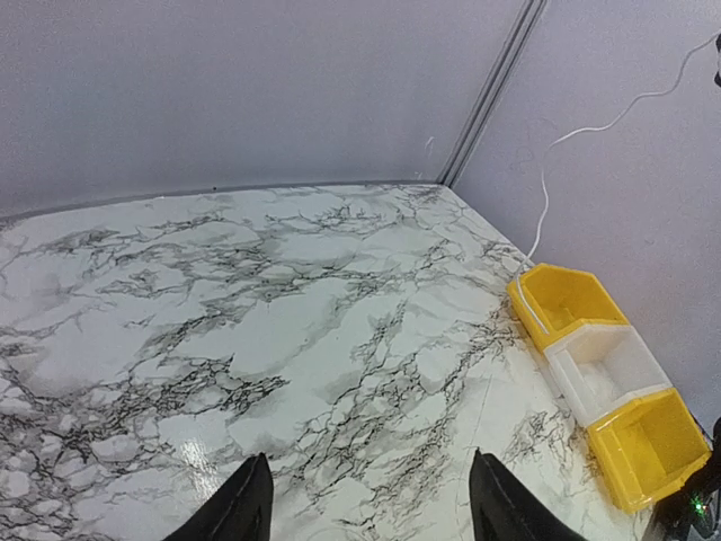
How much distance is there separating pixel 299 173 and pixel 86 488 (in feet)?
1.81

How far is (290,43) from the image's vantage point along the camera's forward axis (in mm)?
450

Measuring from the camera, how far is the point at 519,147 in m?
0.73

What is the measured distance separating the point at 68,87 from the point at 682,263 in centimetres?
95.1

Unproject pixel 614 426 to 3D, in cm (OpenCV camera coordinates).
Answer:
(30.5, 18.3, 37.7)

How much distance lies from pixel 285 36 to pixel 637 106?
60.6 cm

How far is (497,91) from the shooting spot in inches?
28.76

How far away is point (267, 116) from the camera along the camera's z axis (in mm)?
515

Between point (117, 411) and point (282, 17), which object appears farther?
point (282, 17)

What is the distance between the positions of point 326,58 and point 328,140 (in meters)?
0.15

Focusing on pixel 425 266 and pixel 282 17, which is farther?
pixel 425 266

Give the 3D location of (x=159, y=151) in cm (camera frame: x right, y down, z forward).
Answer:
(-28.4, -17.3, 44.8)

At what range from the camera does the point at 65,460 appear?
0.20 metres

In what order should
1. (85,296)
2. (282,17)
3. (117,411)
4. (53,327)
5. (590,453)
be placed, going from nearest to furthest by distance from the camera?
1. (117,411)
2. (53,327)
3. (85,296)
4. (590,453)
5. (282,17)

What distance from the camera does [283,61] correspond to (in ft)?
1.52

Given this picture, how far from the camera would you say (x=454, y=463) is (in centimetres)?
32.3

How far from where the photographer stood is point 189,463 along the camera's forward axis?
0.804 feet
